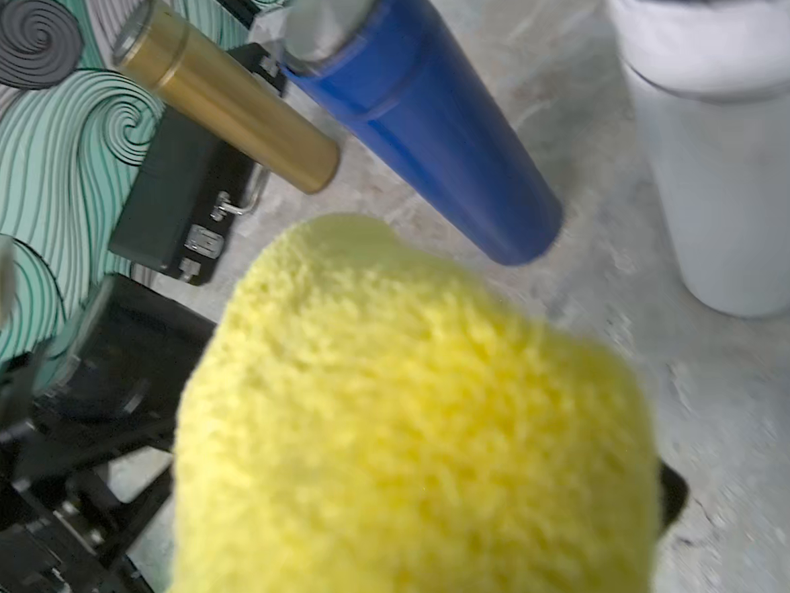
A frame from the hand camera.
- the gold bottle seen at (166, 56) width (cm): 6.0
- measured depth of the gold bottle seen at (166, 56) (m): 0.360
